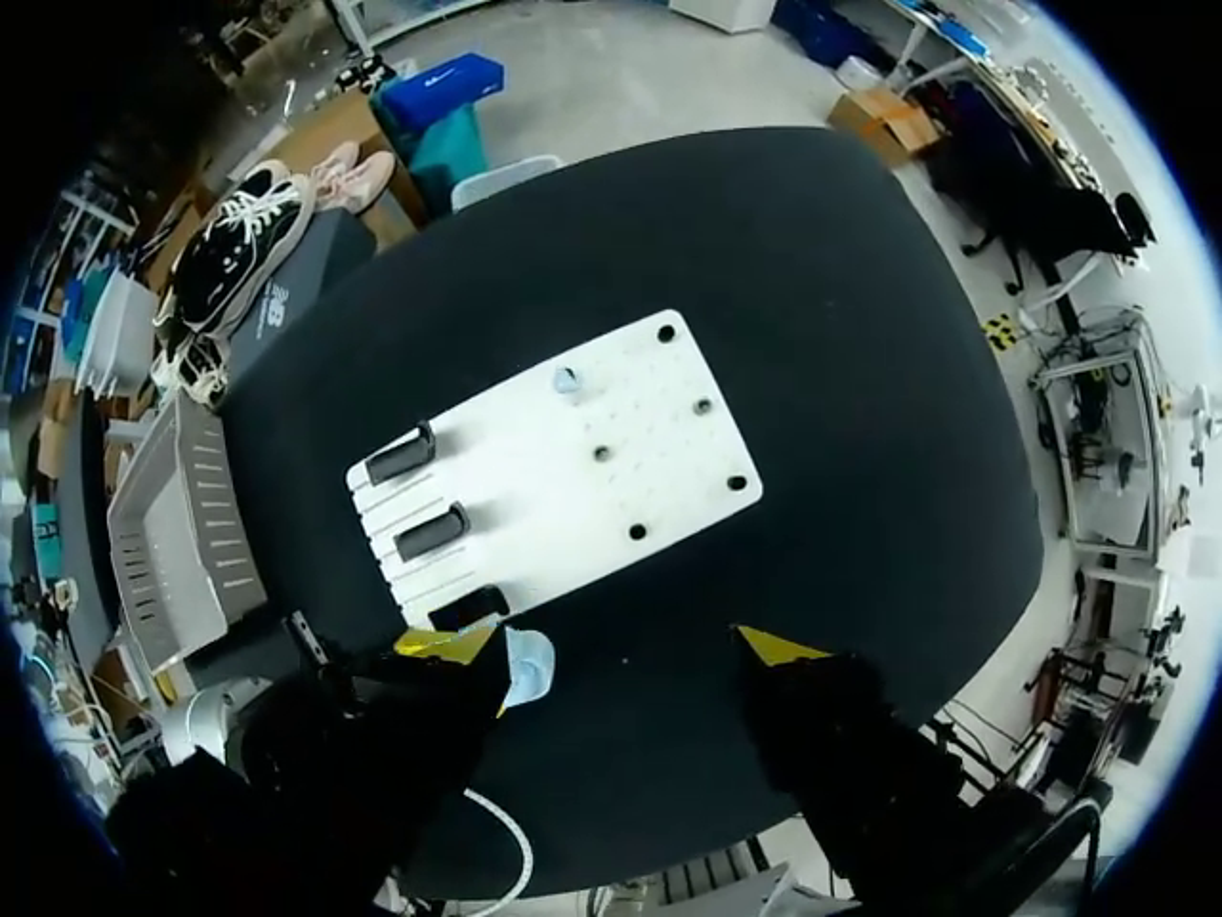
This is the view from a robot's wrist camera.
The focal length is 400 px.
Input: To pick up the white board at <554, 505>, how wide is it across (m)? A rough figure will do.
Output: 0.16 metres
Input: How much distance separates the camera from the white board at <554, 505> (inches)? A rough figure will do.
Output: 11 inches
